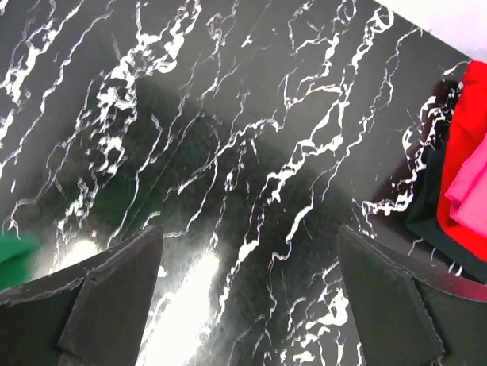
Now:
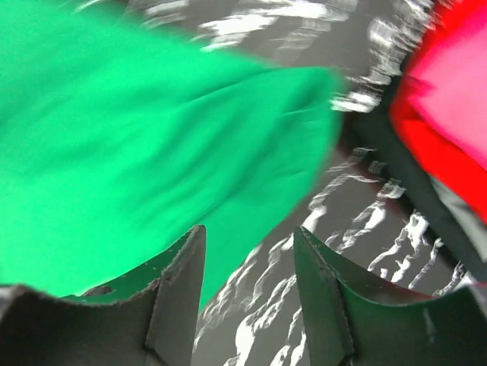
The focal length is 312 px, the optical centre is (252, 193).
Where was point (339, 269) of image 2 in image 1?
on the gripper
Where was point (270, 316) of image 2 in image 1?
out of view
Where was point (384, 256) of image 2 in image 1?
hidden
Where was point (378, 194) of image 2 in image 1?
hidden
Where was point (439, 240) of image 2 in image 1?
out of view
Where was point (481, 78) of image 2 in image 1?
out of view
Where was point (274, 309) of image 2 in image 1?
out of view
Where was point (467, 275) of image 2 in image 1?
out of view
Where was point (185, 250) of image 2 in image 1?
on the gripper
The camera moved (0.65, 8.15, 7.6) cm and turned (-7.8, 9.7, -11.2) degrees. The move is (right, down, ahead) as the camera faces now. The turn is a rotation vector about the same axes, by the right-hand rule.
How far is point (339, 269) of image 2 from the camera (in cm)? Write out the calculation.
Match in image 1: it moves with the camera, so can't triangulate
Depth ≈ 9.1 cm
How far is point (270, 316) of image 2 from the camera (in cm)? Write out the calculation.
Match in image 1: out of view, so can't triangulate
Depth ≈ 31.7 cm
